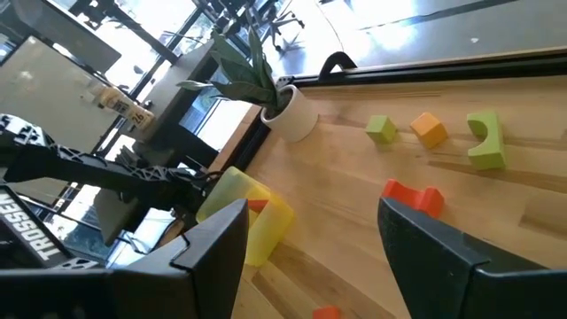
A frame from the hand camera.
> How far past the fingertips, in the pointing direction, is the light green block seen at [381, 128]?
31.2 centimetres.
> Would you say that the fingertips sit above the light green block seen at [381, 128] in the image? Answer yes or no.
No.
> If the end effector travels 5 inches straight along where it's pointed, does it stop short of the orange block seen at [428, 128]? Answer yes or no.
Yes.
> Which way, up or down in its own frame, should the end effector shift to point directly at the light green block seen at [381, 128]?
Down.
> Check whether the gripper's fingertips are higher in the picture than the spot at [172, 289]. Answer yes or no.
Yes.
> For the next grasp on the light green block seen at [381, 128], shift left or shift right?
Right.
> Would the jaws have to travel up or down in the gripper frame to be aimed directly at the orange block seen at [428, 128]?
Down.
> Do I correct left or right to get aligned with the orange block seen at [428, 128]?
Right.
